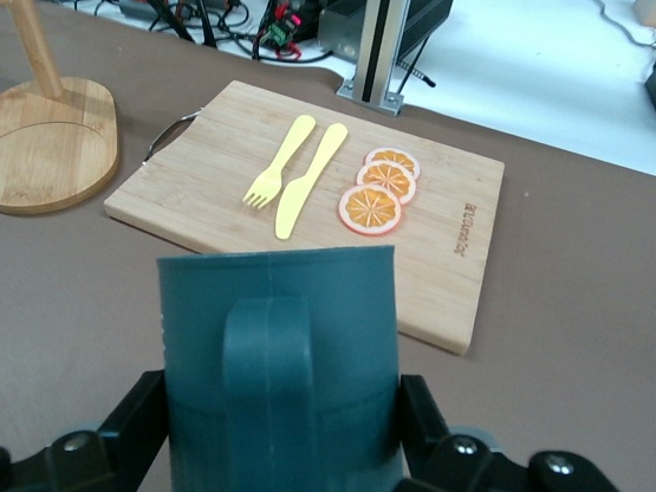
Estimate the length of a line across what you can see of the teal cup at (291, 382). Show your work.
Actual span ≈ 6.7 cm
Opposite edges: (167, 389), (397, 377)
Span in pixels = √((397 - 167)² + (389 - 377)²) = 230 px
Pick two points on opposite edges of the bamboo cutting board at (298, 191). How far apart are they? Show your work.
Actual span ≈ 31.9 cm
Opposite edges: (170, 144), (484, 260)
Span in pixels = √((484 - 170)² + (260 - 144)²) = 335 px
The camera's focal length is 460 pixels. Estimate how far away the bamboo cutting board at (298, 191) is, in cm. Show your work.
Depth = focal length × actual span / span in pixels = 460 × 31.9 / 335 = 43.8 cm
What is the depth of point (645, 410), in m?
0.331
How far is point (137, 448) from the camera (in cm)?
12.8
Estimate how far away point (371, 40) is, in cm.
50.6
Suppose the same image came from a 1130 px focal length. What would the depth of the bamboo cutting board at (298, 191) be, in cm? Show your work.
Depth = focal length × actual span / span in pixels = 1130 × 31.9 / 335 = 107.6 cm
